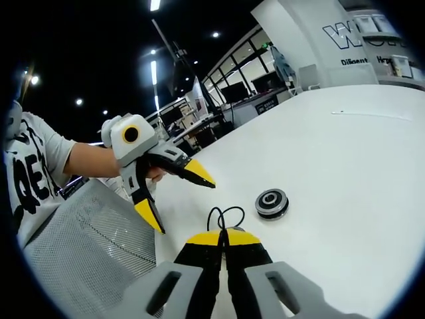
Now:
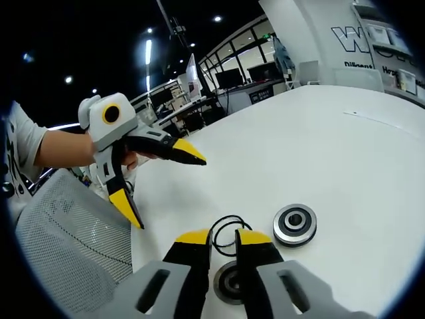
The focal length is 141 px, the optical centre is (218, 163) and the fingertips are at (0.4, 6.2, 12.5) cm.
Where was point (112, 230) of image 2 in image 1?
[140, 234]
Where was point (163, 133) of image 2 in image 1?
[179, 152]
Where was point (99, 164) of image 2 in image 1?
[124, 178]
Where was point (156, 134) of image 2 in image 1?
[172, 153]
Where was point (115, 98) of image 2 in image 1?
[133, 120]
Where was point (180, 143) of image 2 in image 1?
[192, 164]
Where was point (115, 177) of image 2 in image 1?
[140, 189]
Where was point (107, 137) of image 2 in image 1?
[129, 155]
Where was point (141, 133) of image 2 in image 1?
[160, 152]
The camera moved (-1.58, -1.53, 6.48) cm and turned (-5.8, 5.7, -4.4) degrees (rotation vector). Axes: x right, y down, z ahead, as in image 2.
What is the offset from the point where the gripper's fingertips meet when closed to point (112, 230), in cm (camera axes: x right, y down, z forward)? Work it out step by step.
Match in image 1: (140, 234)
Lens distortion: too large to triangulate
Estimated depth ≈ 17.7 cm
Right of the camera ≈ -18.8 cm
Down from the camera ≈ 11.9 cm
Offset = (right, down, depth) - fingertips = (-18.8, 11.9, 17.7) - (0.4, 6.2, 12.5) = (-19.2, 5.7, 5.2) cm
Between the fingers? no
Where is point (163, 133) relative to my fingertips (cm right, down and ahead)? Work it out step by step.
Match in image 1: (179, 152)
Lens distortion: small
Without the rotation = (179, 152) rotated by (5.8, -5.7, 4.4) degrees = (164, 133)
Shift in x = 164 - 163 = 1 px, too small to triangulate
Estimated depth ≈ 19.1 cm
Right of the camera ≈ -7.9 cm
Down from the camera ≈ -4.4 cm
Offset = (right, down, depth) - fingertips = (-7.9, -4.4, 19.1) - (0.4, 6.2, 12.5) = (-8.3, -10.6, 6.6) cm
Between the fingers? no
